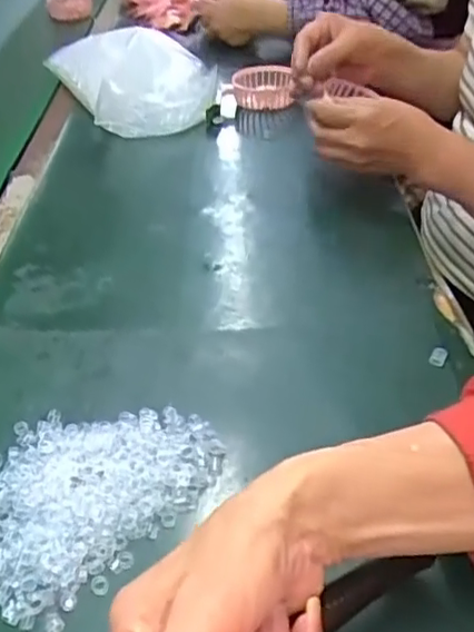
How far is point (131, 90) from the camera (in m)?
0.860
